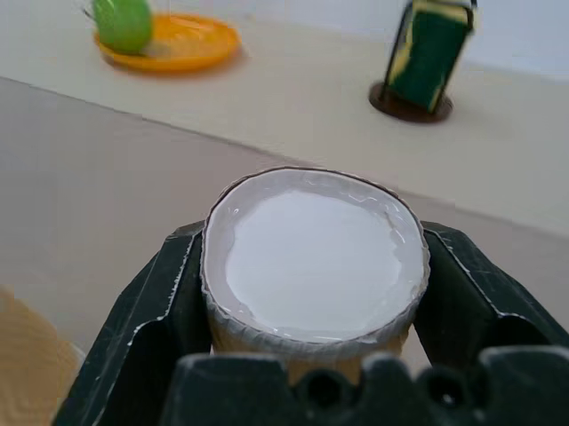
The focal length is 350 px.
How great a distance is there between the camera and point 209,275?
70mm

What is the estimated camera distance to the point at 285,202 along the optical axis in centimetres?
8.9

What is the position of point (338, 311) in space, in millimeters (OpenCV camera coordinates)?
(11, 19, 67)

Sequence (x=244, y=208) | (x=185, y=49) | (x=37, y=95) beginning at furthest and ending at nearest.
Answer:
(x=185, y=49) → (x=37, y=95) → (x=244, y=208)

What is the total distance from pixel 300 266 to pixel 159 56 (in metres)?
0.464

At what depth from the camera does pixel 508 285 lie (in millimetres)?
63

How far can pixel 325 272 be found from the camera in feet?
0.243

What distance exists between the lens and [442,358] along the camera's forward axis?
0.070 metres

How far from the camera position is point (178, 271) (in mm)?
67

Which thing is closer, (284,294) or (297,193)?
(284,294)

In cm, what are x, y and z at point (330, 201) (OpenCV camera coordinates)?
(1.3, -0.2, 8.9)

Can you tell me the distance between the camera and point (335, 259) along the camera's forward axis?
7.6 cm

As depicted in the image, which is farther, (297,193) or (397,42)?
(397,42)

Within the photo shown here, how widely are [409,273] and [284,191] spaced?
36 mm

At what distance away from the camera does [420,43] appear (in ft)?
1.236

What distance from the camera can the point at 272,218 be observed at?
85 millimetres

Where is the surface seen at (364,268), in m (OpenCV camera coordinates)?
(0.018, 0.012, 0.074)

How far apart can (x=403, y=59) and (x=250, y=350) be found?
0.416 metres

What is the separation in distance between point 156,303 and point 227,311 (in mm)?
13

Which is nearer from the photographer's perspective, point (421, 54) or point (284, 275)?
point (284, 275)

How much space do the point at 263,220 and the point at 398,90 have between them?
391 mm

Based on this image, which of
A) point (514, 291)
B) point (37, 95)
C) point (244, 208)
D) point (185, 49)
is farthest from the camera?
point (185, 49)
